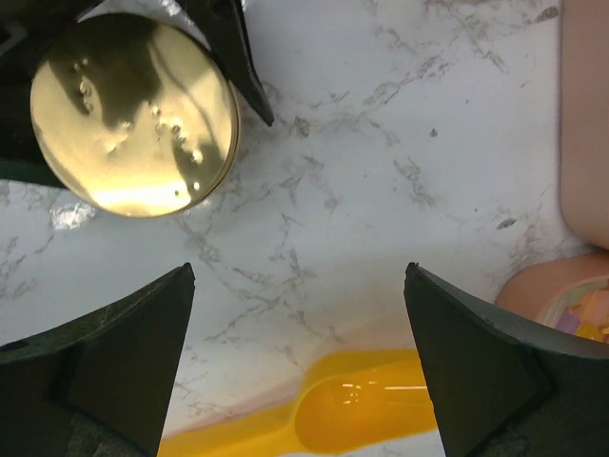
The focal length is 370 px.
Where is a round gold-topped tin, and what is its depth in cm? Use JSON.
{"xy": [134, 109], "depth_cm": 15.0}
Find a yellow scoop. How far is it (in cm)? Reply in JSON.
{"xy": [360, 399], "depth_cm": 25.0}
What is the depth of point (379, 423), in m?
0.242
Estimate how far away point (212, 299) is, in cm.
24.3
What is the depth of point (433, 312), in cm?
11.8
